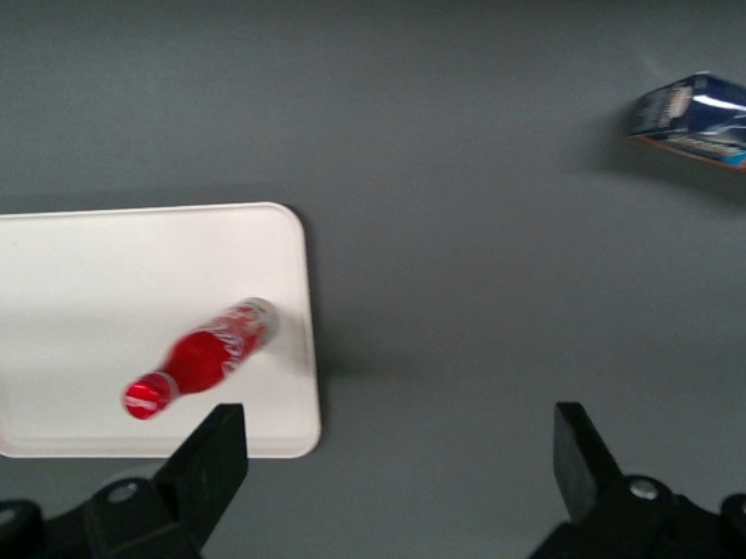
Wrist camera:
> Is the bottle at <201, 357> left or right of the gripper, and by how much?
Left: 16.7cm.
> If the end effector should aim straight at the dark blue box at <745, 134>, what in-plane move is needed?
Right: 23.3cm, up: 9.5cm.
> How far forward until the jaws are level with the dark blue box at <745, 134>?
About 22.8cm.
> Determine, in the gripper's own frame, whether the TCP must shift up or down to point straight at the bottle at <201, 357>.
Down.
